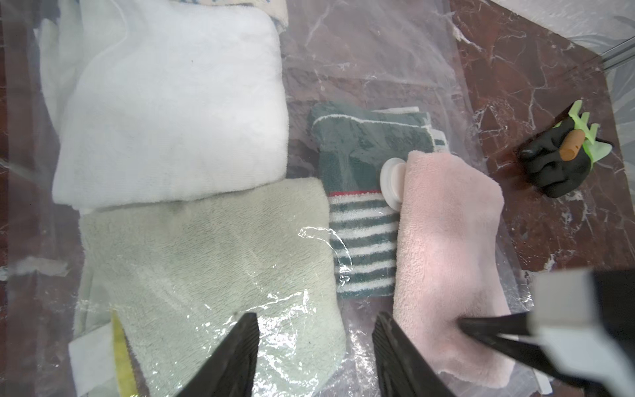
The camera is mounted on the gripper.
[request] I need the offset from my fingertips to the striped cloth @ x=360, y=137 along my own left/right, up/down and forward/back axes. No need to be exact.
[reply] 5 cm to the right, 4 cm up, 17 cm forward
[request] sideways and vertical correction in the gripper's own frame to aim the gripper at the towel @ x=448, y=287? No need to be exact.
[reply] 12 cm to the right, 7 cm down
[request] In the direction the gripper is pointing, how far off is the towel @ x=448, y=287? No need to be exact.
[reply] 8 cm
